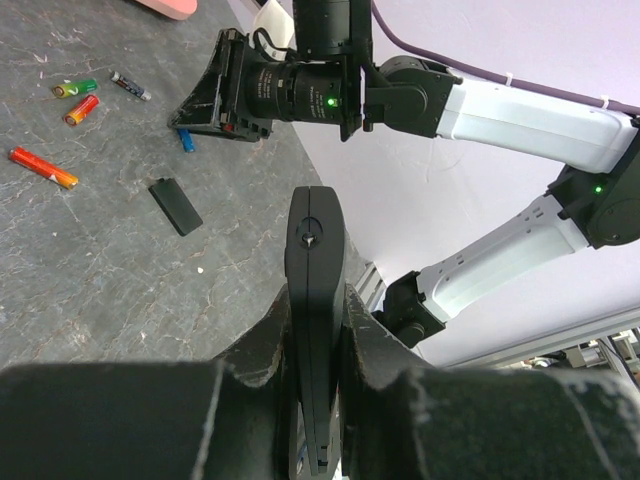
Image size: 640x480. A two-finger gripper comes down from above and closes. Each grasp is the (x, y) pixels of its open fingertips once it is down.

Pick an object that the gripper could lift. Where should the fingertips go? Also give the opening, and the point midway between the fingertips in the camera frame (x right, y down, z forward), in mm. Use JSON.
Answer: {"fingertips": [[35, 186], [48, 157]], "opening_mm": 31, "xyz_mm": [-208, -51, 284]}

